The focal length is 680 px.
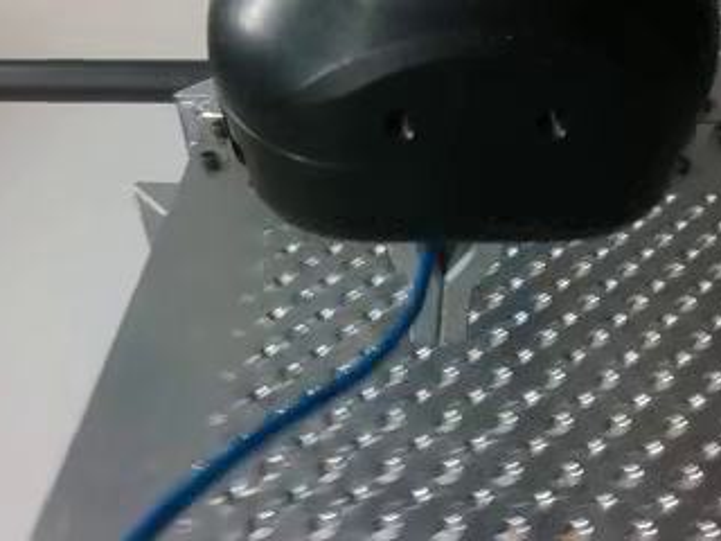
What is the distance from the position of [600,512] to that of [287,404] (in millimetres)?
113

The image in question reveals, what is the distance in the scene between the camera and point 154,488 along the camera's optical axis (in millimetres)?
229

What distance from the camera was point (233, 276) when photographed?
0.301 m

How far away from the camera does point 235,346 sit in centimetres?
27.2

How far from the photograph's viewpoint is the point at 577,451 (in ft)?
0.761

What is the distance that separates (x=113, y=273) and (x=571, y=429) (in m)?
0.238

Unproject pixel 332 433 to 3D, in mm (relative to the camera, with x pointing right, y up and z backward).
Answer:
(-10, -58, -241)

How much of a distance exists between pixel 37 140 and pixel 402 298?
0.299 meters

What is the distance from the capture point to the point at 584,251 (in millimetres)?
304

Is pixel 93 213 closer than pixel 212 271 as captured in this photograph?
No

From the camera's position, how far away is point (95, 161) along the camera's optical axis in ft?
1.429

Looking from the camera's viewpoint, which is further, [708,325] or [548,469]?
[708,325]

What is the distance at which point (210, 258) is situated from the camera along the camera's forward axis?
0.310 m

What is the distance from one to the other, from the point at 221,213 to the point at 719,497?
0.239 metres

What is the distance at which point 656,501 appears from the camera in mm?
218

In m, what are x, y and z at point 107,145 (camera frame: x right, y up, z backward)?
(-0.162, 0.080, -0.450)

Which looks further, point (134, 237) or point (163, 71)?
point (163, 71)

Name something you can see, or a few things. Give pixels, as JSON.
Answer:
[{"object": "blue cable", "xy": [354, 366]}]
